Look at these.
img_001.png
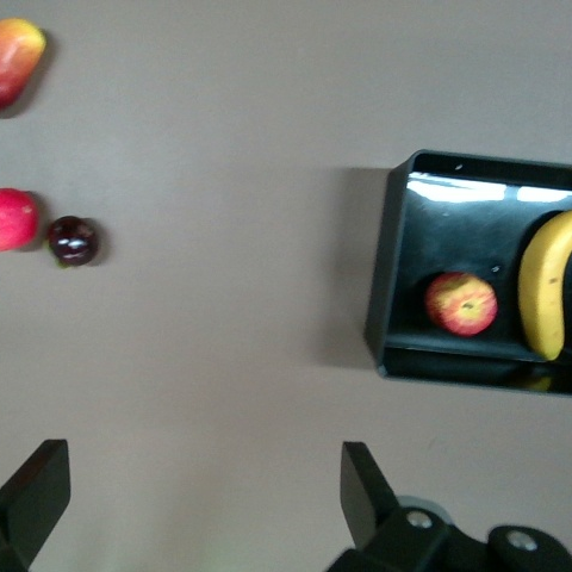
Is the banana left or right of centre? Right
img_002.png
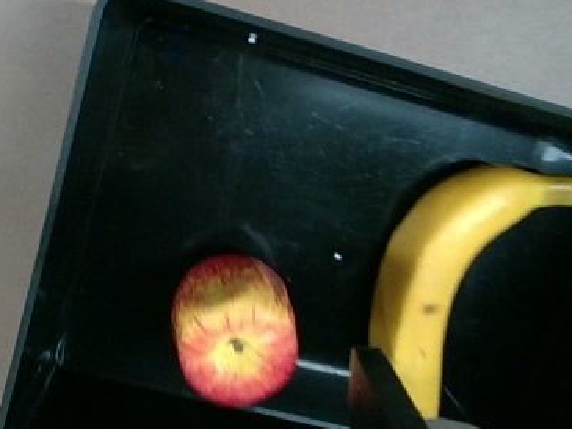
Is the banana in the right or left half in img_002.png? Right
